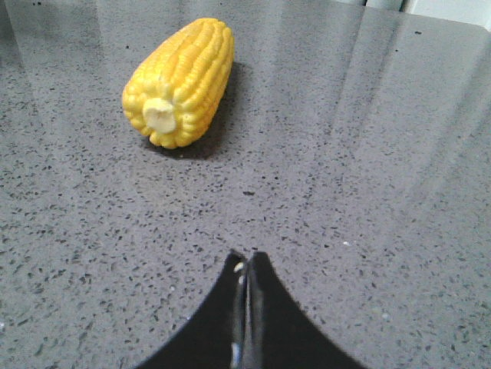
Query: Across and up/down, how far is the yellow corn near (173, 94) from where the TCP is pointing (mm)? Roughly is fine.
Result: Left by 39 mm, up by 42 mm.
Query: Camera-to-yellow corn near (173, 94) range (mm)? Roughly is fine.
Result: 198 mm.
